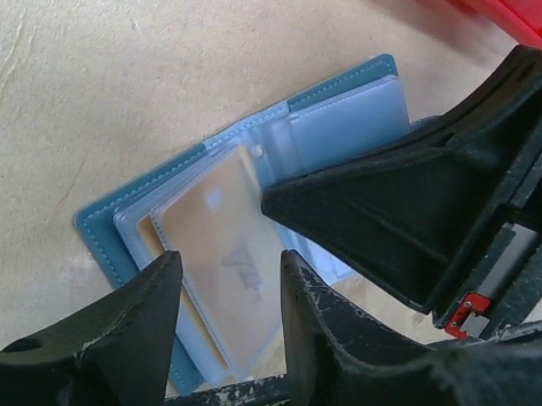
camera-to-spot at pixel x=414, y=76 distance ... 0.250 m
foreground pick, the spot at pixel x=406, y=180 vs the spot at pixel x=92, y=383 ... the spot at pixel x=92, y=383
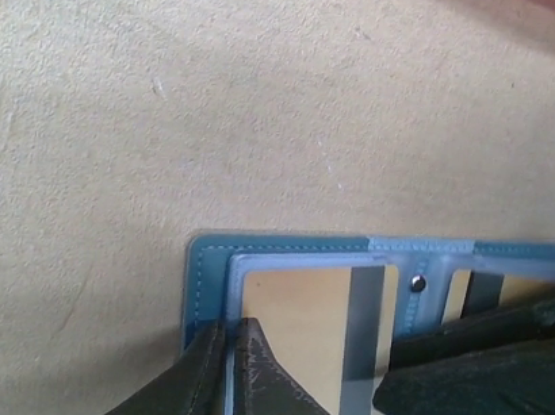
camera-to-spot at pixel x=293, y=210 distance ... 0.157 m
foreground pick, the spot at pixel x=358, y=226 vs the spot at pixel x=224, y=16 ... the spot at pixel x=224, y=16
